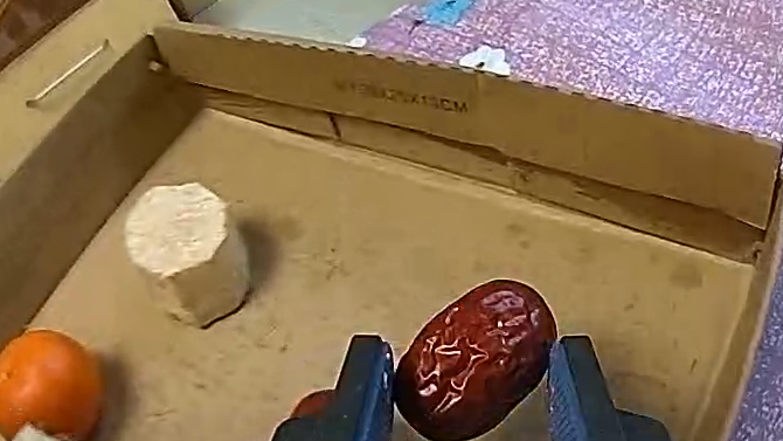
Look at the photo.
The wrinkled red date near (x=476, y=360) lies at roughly 4.6 inches from the camera.
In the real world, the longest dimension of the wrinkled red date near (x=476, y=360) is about 1.3 inches.
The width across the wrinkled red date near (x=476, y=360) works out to 0.8 inches.
